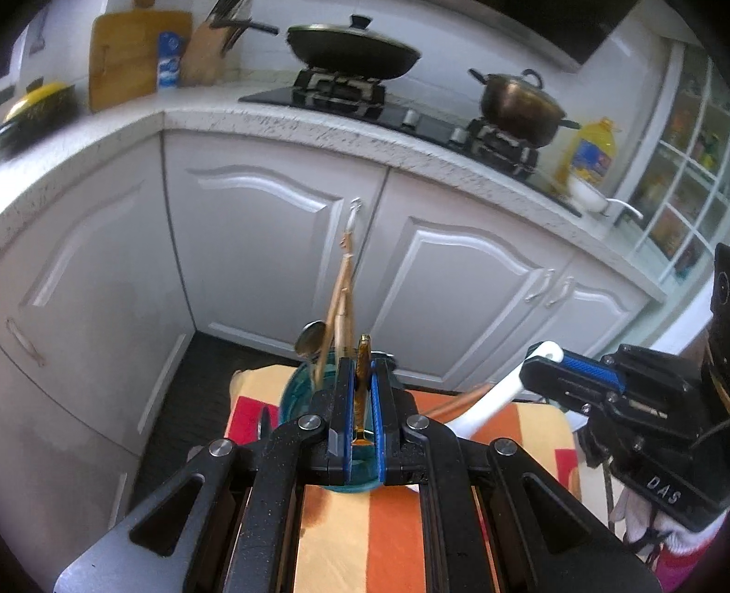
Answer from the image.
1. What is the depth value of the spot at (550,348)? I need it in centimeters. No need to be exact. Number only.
11
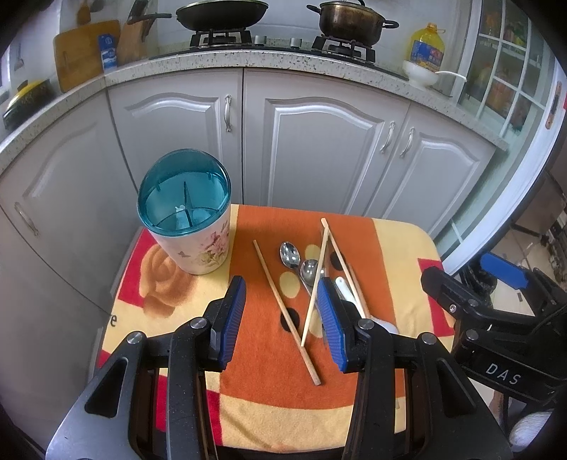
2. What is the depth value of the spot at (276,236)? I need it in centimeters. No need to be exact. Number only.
37
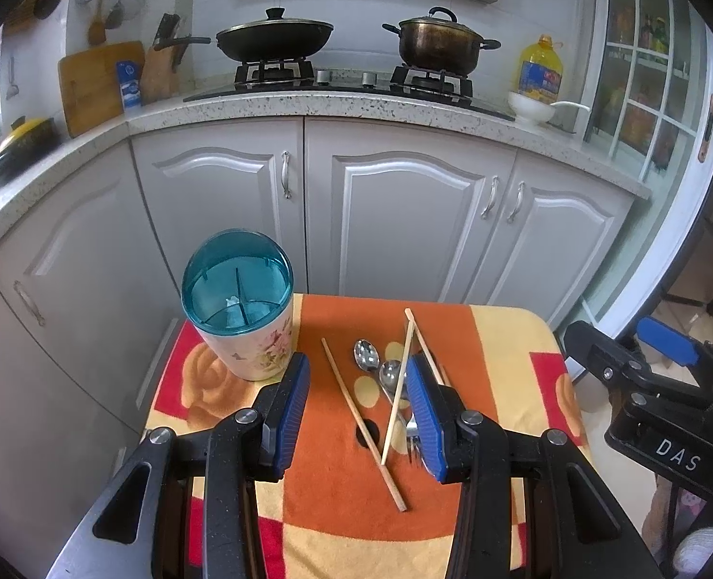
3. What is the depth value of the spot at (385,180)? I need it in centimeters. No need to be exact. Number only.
59
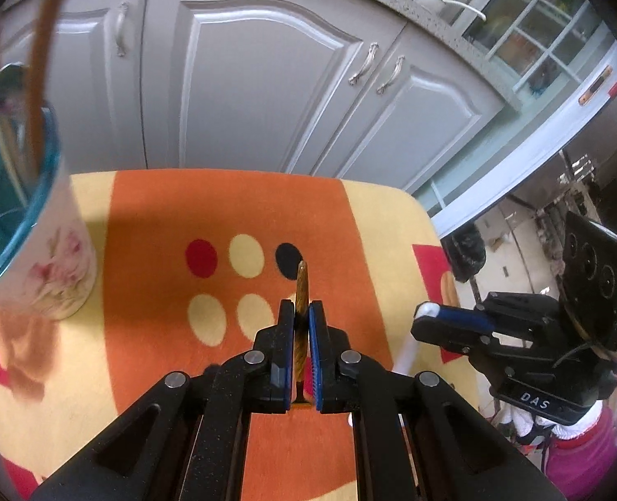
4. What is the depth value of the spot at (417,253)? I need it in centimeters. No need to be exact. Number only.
31
